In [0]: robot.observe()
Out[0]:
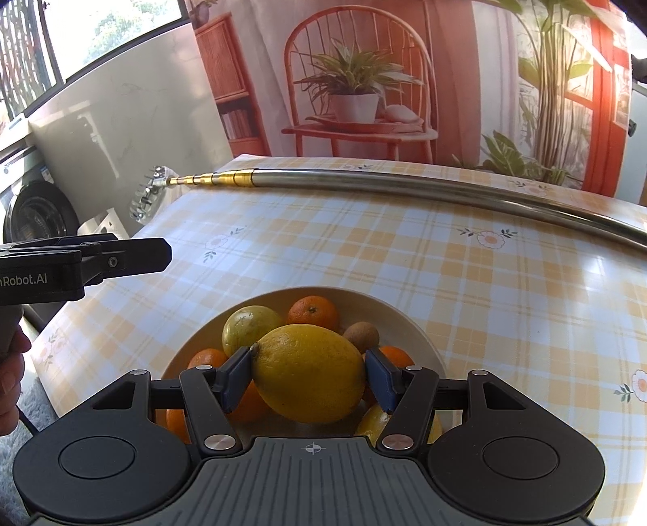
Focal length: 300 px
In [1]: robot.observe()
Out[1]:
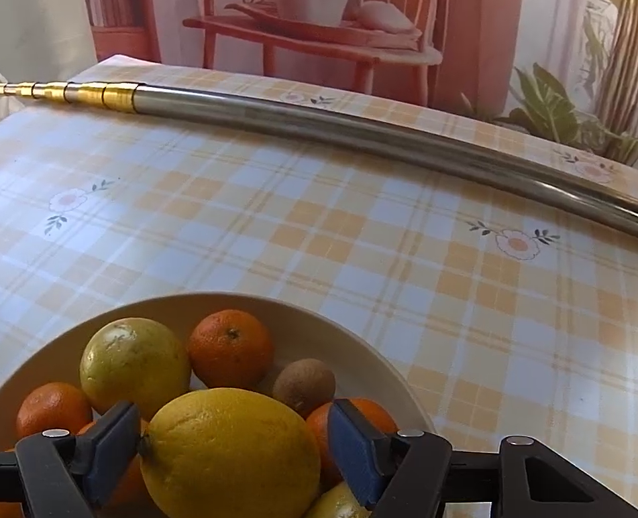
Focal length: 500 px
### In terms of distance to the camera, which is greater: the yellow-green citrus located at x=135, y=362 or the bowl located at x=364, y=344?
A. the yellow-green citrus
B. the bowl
B.

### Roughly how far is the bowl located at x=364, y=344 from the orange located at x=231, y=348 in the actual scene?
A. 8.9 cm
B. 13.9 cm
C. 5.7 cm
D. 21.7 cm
C.

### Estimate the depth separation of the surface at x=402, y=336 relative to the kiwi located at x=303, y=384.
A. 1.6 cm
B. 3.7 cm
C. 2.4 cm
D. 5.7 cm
D.

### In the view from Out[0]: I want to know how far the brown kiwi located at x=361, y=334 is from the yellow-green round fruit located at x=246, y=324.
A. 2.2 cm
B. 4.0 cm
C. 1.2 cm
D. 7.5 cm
D.

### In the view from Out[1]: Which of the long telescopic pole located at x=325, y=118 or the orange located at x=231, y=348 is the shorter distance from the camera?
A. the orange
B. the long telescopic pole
A.

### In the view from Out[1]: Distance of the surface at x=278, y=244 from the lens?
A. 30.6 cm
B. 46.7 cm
A.

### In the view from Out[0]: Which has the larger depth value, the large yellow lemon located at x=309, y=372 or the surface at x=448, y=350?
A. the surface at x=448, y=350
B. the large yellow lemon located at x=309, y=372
A.

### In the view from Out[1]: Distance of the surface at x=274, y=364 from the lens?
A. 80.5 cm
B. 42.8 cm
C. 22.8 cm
C.

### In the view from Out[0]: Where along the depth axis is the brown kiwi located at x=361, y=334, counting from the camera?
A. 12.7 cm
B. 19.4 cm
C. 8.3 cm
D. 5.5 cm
B.

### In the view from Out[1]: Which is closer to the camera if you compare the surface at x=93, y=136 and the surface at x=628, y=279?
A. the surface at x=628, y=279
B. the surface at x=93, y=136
A.

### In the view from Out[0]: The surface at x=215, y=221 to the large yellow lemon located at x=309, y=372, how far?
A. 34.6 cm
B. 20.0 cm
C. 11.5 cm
A.

